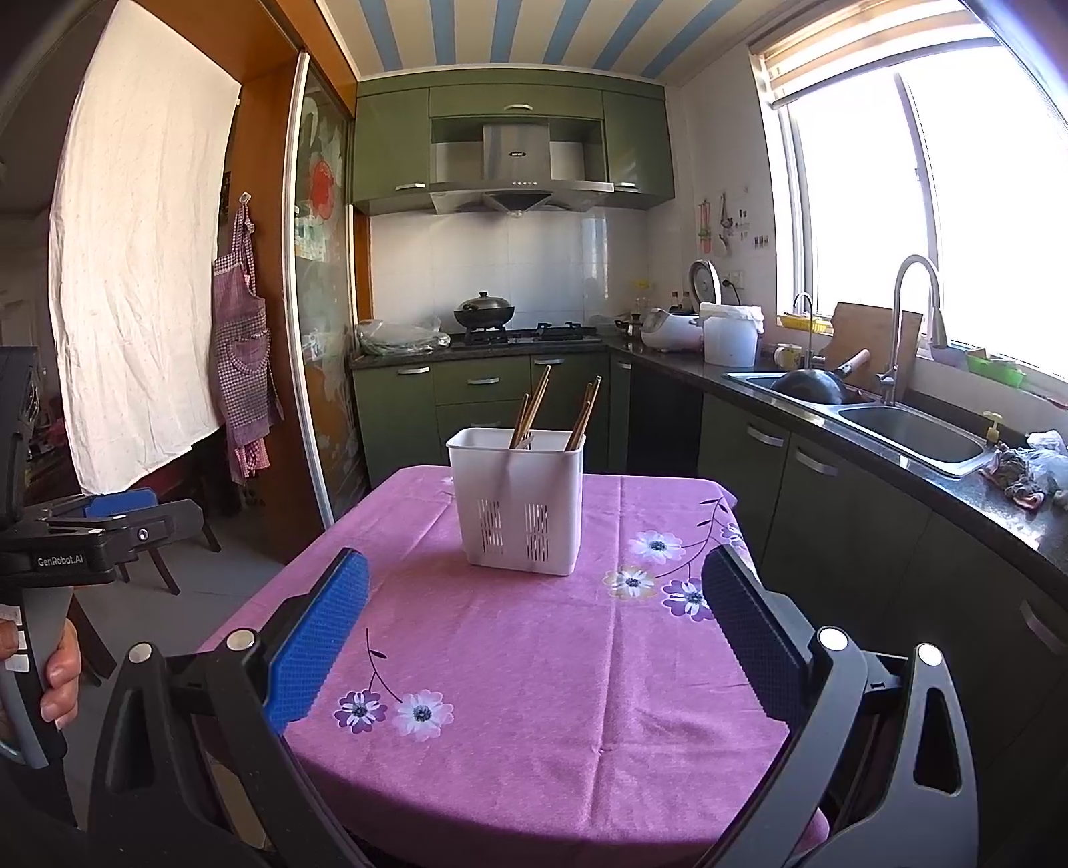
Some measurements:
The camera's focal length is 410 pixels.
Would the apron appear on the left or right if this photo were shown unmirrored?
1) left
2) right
1
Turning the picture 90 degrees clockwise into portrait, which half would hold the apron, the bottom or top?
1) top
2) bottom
1
